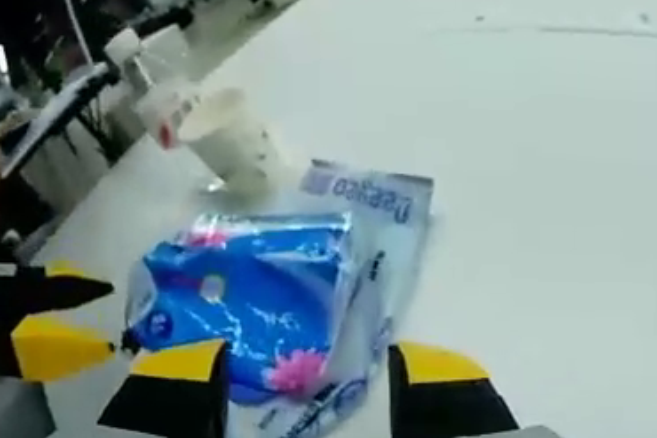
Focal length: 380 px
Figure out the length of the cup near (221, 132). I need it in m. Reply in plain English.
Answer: Measured end to end, the cup near (221, 132) is approximately 0.098 m.
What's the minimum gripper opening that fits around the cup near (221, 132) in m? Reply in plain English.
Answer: The real-world width of the cup near (221, 132) is close to 0.053 m.
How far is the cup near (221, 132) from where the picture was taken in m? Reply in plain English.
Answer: The cup near (221, 132) has a depth from the camera of 0.279 m.
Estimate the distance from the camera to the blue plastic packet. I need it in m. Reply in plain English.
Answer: The camera depth at the blue plastic packet is 0.202 m.
